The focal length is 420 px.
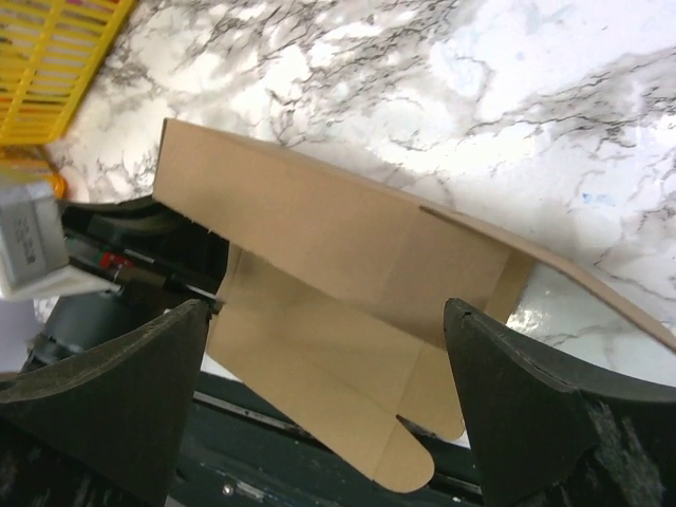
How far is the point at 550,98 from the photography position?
0.213 metres

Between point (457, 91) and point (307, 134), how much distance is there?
112mm

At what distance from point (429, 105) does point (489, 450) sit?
201 mm

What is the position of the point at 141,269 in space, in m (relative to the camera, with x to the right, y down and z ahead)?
(-0.108, 0.008, 0.223)

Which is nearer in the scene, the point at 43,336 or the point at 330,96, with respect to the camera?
the point at 43,336

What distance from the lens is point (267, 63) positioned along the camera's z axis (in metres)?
0.315

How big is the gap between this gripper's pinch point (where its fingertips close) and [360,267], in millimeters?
40

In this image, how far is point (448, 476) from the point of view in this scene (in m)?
0.273

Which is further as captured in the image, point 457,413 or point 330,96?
point 330,96

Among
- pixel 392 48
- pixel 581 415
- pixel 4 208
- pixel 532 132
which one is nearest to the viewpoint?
pixel 581 415

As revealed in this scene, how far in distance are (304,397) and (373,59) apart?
9.87 inches

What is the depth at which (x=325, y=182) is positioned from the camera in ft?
0.619

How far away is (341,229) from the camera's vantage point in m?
0.187

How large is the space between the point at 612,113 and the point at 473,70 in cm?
7.5

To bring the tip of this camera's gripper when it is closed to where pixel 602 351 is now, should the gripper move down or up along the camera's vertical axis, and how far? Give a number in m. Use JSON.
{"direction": "down", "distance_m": 0.030}

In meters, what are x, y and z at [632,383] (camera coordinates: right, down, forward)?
(0.052, 0.023, 0.073)

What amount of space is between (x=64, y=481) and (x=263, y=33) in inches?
12.57

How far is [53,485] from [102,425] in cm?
1.4

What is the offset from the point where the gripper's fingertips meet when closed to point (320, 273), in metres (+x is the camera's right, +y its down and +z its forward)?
(-0.003, -0.012, 0.046)

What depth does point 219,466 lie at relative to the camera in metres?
0.411

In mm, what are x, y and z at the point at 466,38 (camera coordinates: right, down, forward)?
(71, -123, 233)

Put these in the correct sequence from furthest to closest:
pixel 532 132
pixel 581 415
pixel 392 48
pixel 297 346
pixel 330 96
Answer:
pixel 297 346, pixel 330 96, pixel 392 48, pixel 532 132, pixel 581 415

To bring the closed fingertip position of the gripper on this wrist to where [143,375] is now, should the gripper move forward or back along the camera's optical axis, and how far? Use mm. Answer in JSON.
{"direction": "back", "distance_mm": 48}

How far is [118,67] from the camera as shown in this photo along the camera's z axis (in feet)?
1.401

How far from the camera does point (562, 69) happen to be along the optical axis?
0.208m

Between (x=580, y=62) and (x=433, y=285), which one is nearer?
(x=433, y=285)

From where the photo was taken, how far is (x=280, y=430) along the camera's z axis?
36.3 centimetres
